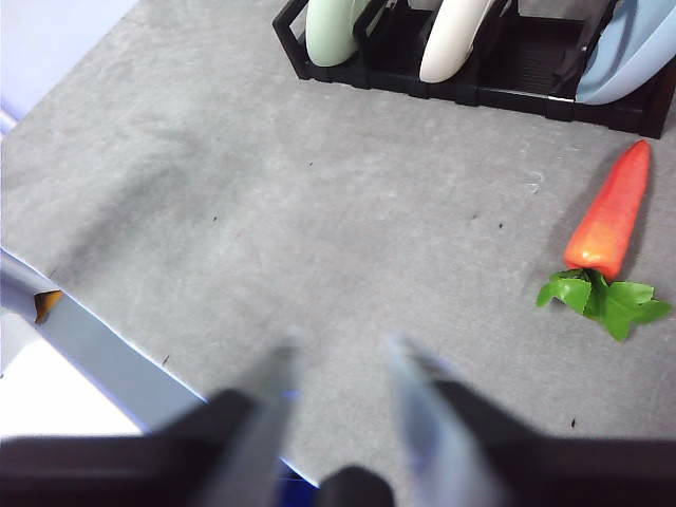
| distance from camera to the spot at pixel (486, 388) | 0.354 m |
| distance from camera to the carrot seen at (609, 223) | 0.354 m |
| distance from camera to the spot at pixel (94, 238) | 0.579 m |
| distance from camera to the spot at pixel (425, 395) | 0.094 m |
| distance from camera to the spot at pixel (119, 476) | 0.053 m |
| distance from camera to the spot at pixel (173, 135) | 0.634 m |
